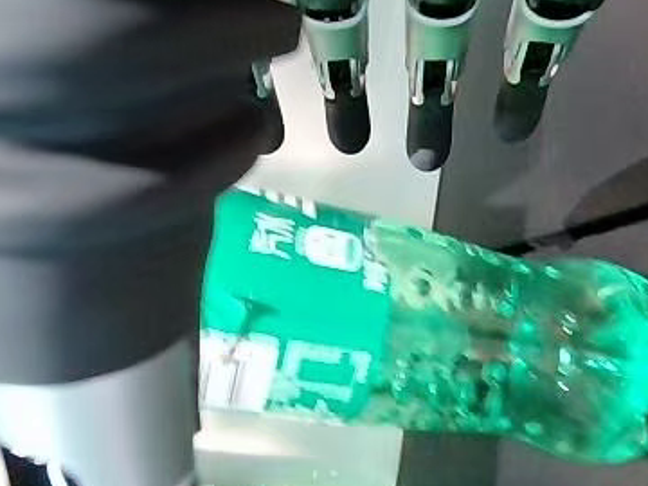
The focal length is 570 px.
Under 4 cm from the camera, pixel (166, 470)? No
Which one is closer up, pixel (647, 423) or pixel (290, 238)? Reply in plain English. In the comparison between pixel (647, 423) and pixel (290, 238), the closer to the camera is pixel (290, 238).
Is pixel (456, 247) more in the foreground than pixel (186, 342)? No
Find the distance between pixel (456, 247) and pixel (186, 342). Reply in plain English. The 3D distance between pixel (456, 247) and pixel (186, 342) comes to 9 cm.
